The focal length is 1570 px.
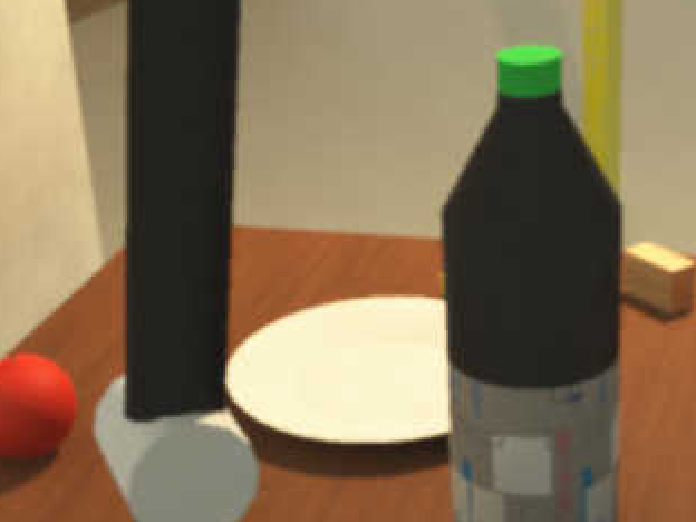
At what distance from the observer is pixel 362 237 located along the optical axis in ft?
4.468

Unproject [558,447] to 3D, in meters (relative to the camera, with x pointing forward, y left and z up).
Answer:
(0.792, -0.105, -0.094)

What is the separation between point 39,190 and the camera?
53.64 inches

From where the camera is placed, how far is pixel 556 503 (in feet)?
2.642

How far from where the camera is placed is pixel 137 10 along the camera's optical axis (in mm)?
619

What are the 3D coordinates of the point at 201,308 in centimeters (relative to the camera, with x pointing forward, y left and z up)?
(66.1, 6.2, -2.0)

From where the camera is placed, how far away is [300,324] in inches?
46.37

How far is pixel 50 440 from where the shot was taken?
103.0 cm

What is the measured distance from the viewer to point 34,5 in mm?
1336

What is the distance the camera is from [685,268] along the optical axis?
1.181 m

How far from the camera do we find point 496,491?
0.810 meters
